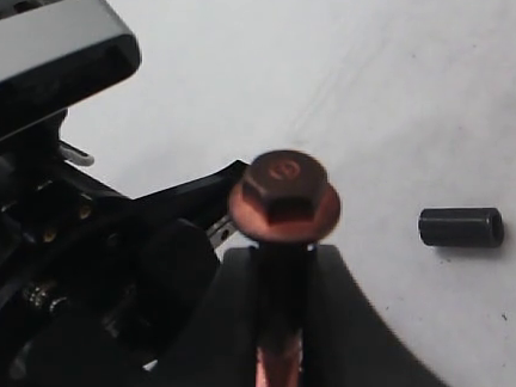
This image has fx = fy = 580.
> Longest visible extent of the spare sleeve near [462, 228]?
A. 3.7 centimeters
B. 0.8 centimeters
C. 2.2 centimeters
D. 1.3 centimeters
A.
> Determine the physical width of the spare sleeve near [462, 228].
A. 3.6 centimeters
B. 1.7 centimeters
B.
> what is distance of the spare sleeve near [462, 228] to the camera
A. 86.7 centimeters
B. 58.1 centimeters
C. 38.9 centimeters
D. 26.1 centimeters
D.
